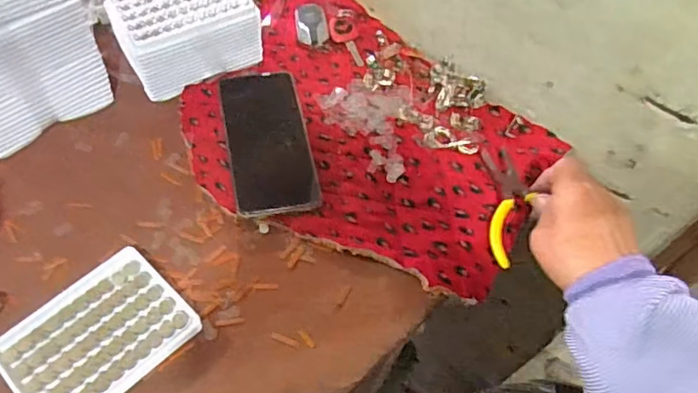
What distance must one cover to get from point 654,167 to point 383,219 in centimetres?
23.8

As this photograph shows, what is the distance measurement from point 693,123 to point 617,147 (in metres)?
0.064

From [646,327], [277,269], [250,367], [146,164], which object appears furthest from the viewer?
[146,164]

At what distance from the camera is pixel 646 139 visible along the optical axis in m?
0.491

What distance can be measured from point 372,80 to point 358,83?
0.015 m

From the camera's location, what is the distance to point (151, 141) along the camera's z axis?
50.9 cm

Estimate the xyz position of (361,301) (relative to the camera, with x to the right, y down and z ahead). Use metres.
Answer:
(0.009, 0.086, 0.437)

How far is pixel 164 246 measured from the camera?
449 mm

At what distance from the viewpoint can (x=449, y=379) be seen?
3.082ft

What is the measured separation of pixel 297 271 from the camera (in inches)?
17.58

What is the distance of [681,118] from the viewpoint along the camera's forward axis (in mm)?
463

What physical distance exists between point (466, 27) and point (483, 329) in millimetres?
532

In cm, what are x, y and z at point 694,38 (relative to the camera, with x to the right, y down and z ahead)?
(24.0, -10.9, 41.5)

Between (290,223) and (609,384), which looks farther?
(290,223)

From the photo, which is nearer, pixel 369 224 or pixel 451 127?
pixel 369 224

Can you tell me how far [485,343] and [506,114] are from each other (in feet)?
1.552

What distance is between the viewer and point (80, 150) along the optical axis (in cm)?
50.2

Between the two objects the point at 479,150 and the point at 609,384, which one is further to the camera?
the point at 479,150

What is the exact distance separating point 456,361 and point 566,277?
565 millimetres

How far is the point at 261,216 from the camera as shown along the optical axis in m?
0.473

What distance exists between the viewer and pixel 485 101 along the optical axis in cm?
57.1

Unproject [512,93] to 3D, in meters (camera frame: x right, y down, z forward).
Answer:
(0.157, -0.099, 0.554)

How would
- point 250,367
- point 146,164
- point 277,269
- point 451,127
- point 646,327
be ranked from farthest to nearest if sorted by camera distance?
1. point 451,127
2. point 146,164
3. point 277,269
4. point 250,367
5. point 646,327
